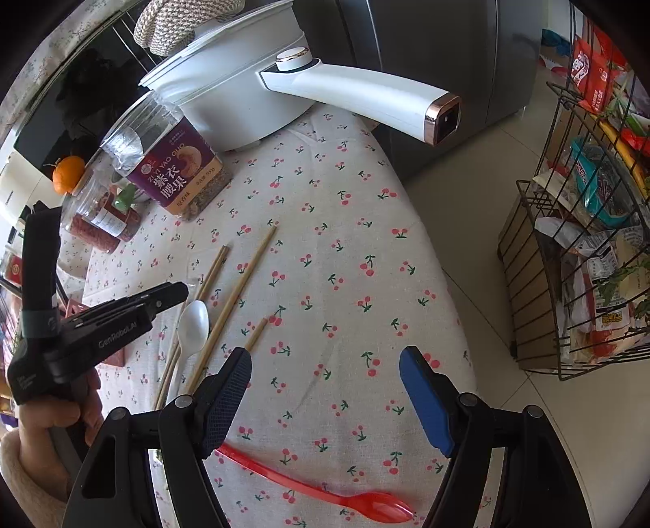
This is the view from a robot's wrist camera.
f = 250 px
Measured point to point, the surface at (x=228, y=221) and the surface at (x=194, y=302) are 10 centimetres apart.
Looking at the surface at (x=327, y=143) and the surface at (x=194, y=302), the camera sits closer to the surface at (x=194, y=302).
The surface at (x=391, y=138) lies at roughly 41 centimetres from the camera.
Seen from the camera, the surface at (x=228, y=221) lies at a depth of 26 centimetres.
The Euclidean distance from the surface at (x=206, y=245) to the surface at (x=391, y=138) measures 38 centimetres.
